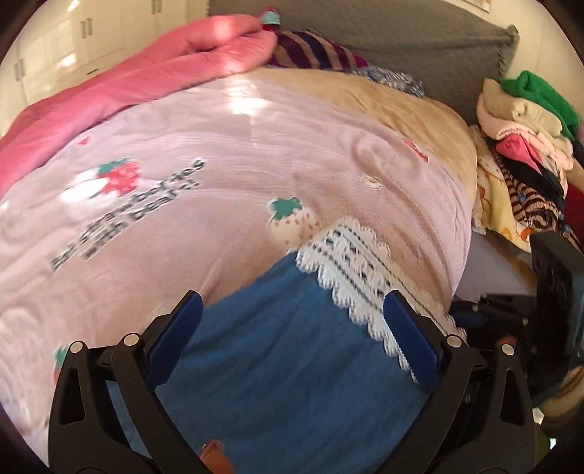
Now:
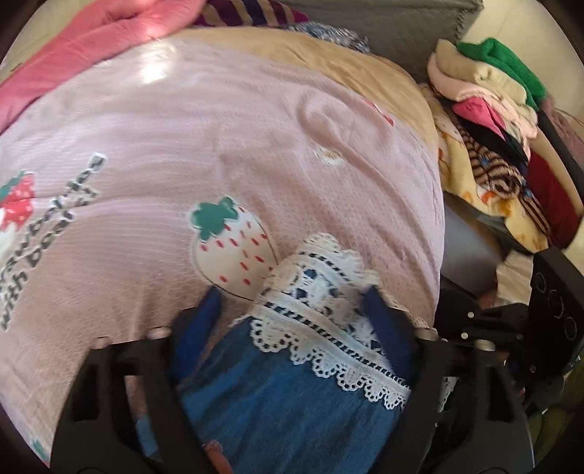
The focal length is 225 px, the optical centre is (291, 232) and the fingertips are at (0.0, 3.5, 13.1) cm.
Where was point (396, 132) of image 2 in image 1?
[428, 166]
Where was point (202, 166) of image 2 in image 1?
[279, 178]
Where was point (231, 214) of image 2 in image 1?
[297, 206]
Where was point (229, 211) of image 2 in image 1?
[296, 205]
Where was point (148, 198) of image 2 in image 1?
[239, 191]
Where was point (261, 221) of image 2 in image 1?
[316, 215]
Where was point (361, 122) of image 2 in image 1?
[399, 158]
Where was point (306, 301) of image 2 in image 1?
[332, 247]
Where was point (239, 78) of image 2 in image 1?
[308, 118]
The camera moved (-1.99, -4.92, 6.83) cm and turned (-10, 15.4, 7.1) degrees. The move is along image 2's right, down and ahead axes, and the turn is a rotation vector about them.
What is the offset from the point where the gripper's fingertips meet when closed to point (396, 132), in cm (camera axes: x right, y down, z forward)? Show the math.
In image 1: (428, 166)
Lens distortion: too large to triangulate
Depth ≈ 24.2 cm
Right of the camera ≈ 13.4 cm
Down from the camera ≈ -12.7 cm
From the fingertips = (right, down, depth) − fingertips = (13.4, -12.7, 24.2) − (0.0, 3.5, 13.1) = (13.4, -16.2, 11.1) cm
If I closed now, would that point be between the fingertips? no
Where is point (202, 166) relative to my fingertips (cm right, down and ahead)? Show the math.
In image 1: (279, 178)
Lens distortion: too large to triangulate
Depth ≈ 16.5 cm
Right of the camera ≈ -7.2 cm
Down from the camera ≈ -5.3 cm
From the fingertips = (right, down, depth) − fingertips = (-7.2, -5.3, 16.5) − (0.0, 3.5, 13.1) = (-7.2, -8.8, 3.4) cm
If I closed now, would that point be between the fingertips? no
